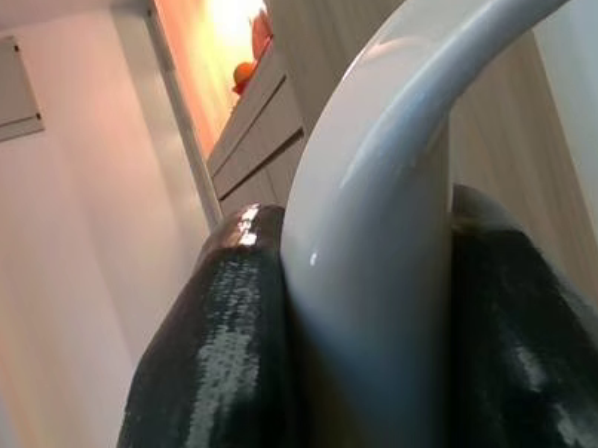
Does pixel <396, 273> lie farther from the camera than pixel <580, 238>?
No

Pixel <316, 270> — depth, in centimetres?
6.4 cm, roughly.

From the camera, how far is pixel <279, 260>, in centimetres?
7.2 cm, roughly.

what is distance of pixel <586, 187> to the camera
In centimetres, please.
It's roughly 102.7 cm from the lens.

the camera and pixel <389, 246> less than 8.4 cm apart?
Yes

Find the depth of pixel <255, 82>. In centimetres, please.
Depth: 115.0 cm.

Measure how far pixel <279, 260> and pixel <580, 238> are from each other. In centimetres, please.
Roughly 108.9 cm.

